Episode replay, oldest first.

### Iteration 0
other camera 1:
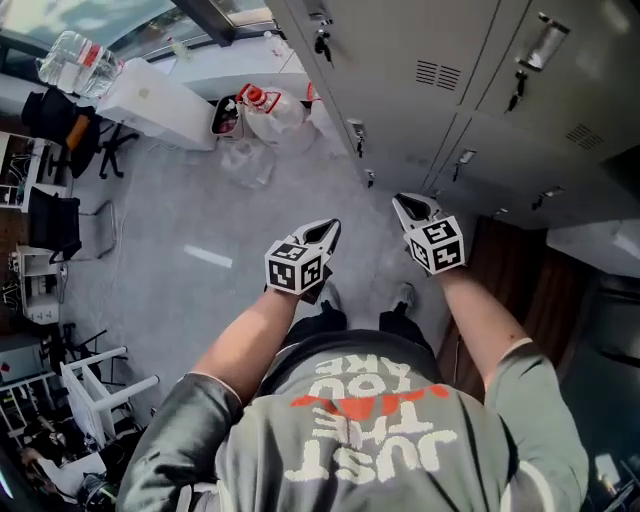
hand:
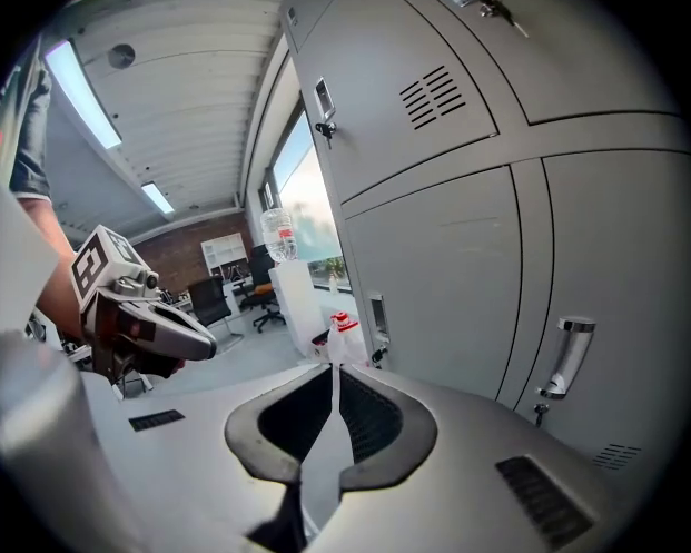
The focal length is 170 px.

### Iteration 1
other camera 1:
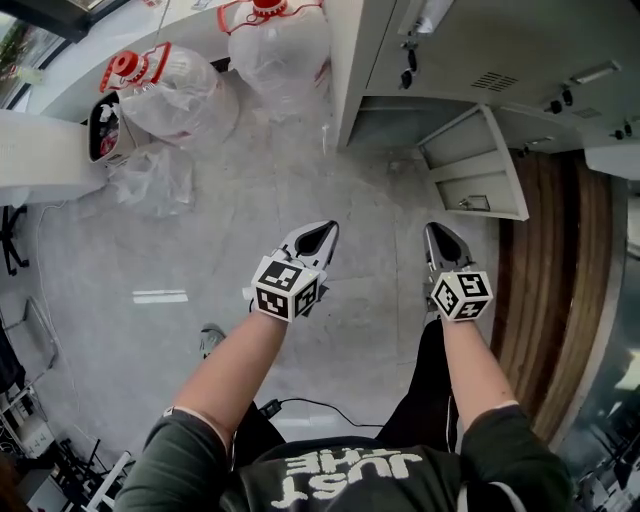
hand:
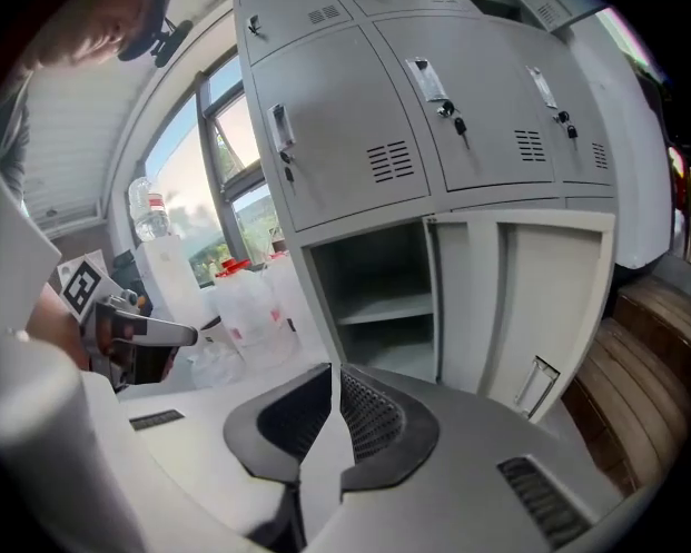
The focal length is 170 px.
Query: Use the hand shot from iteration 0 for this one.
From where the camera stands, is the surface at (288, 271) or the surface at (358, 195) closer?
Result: The surface at (358, 195)
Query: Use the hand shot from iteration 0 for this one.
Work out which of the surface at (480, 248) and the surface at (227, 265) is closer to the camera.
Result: The surface at (480, 248)
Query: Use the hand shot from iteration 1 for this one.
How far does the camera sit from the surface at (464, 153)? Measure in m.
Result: 0.21 metres
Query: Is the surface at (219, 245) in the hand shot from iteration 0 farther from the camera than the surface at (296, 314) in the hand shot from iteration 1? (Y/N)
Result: Y
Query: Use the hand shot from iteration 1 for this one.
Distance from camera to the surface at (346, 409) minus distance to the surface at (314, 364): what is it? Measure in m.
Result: -0.56 metres
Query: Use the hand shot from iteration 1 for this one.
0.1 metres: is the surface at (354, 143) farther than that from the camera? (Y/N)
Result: Y
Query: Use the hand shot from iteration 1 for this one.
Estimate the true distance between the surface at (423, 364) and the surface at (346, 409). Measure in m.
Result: 0.47 metres
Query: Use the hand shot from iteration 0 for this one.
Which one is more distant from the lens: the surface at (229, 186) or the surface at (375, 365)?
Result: The surface at (229, 186)
